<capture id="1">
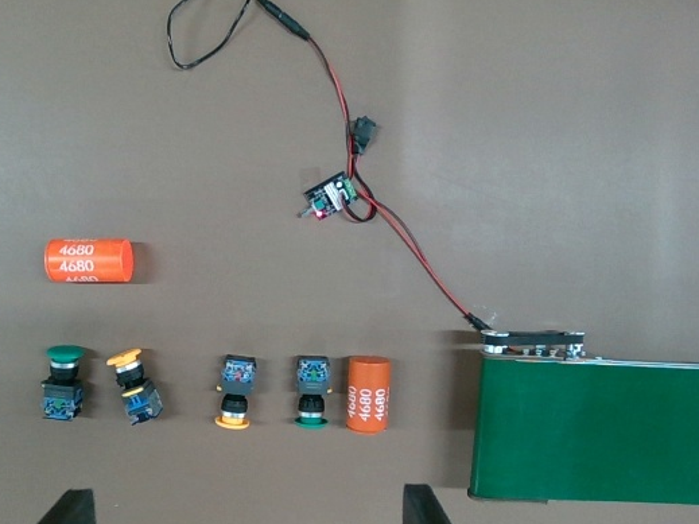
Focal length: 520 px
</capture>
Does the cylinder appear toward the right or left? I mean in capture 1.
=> Left.
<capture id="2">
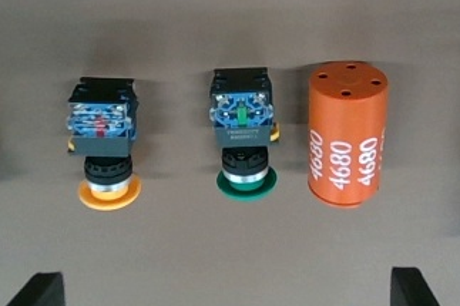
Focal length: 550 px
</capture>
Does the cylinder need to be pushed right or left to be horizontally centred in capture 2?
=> Left.
